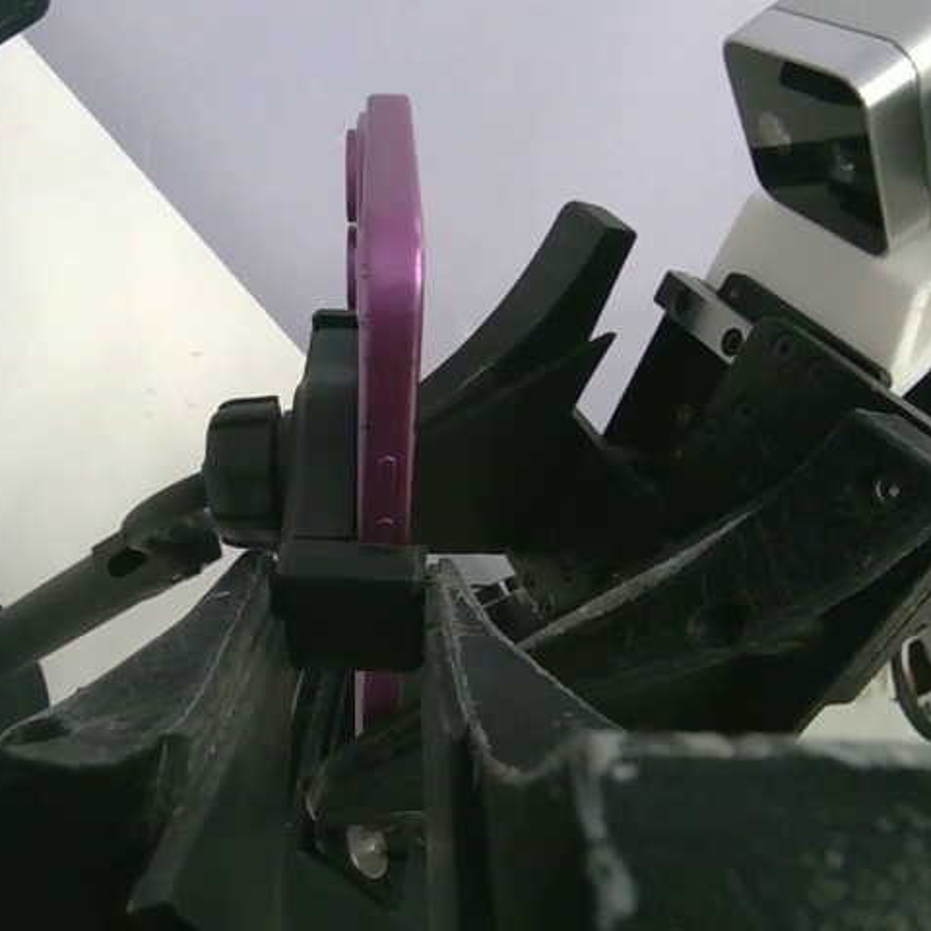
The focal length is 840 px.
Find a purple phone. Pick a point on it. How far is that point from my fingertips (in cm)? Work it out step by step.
Where the fingertips would meet: pixel (359, 568), depth: about 14.9 cm
Purple phone: pixel (383, 165), depth: about 11.6 cm
Ahead = object depth - fingertip depth = 11.6 - 14.9 = -3.3 cm
Right of the fingertips: about 0.4 cm
Down from the fingertips: about -5.9 cm
Straight-line distance = sqrt(ahead^2 + right^2 + down^2) = sqrt((-3.3)^2 + 0.4^2 + (-5.9)^2) = 6.8 cm
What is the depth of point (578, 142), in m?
0.593
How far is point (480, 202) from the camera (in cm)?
62.3
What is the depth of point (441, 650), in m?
0.098
